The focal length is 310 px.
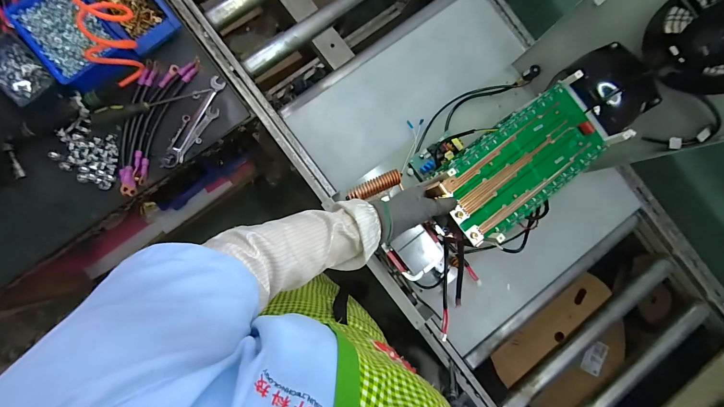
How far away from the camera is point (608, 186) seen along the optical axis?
2.509 feet

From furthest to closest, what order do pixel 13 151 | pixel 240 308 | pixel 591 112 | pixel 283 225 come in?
1. pixel 13 151
2. pixel 591 112
3. pixel 283 225
4. pixel 240 308

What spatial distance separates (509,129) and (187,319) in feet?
1.67

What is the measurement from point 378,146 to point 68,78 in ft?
2.12

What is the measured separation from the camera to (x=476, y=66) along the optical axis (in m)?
0.78

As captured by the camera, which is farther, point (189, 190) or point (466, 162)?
point (189, 190)

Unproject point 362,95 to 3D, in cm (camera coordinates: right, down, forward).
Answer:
(0.1, -26.0, 74.5)

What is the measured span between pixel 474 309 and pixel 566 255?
0.915ft

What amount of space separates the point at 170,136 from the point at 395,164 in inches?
20.00

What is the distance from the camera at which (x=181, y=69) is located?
27.32 inches

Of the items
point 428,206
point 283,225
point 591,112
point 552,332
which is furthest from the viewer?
point 552,332

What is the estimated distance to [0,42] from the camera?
0.64 meters

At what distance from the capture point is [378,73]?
0.75 meters

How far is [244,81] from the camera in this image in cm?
72.6

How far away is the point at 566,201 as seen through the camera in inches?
31.36

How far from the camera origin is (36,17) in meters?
0.63

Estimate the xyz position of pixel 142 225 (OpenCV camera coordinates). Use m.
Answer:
(-0.702, 0.071, 0.992)

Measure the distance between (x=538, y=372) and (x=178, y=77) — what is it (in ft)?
3.66

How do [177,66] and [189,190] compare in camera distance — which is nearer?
[177,66]

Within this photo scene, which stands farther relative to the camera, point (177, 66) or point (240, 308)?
point (177, 66)

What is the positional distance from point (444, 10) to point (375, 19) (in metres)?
0.35

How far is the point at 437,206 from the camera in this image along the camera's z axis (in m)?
0.47

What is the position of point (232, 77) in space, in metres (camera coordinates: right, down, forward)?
(-0.300, -0.291, 0.719)
